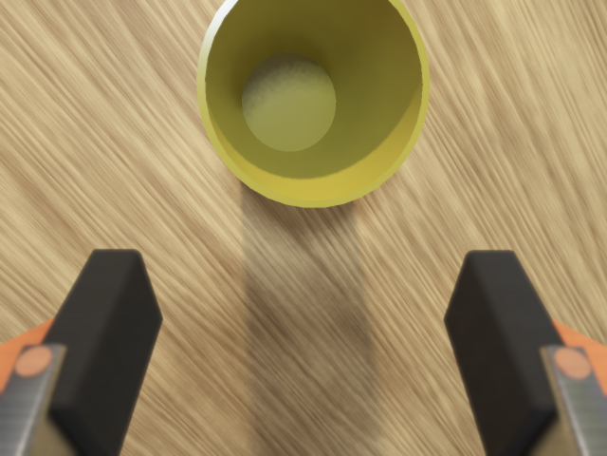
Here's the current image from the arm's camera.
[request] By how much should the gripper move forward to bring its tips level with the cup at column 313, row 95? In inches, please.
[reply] The cup at column 313, row 95 is 7.2 inches ahead.
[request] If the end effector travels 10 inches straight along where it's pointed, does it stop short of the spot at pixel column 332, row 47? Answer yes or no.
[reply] no
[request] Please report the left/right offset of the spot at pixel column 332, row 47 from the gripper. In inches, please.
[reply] Best guess: 0.6 inches to the right.
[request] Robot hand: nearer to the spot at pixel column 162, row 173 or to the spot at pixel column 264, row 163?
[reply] That's the spot at pixel column 264, row 163.
